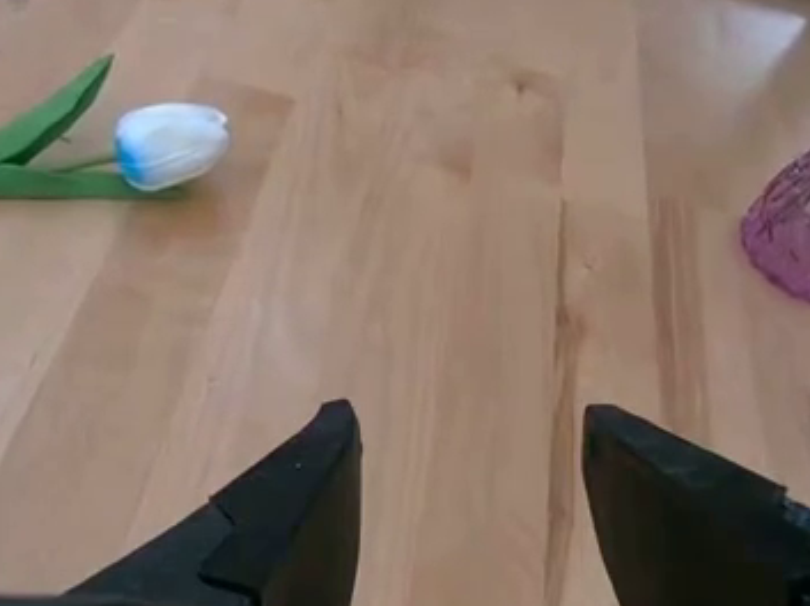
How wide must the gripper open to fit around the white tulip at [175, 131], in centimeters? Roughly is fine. About 4 cm.
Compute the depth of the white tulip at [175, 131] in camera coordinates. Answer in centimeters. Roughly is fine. About 30 cm.
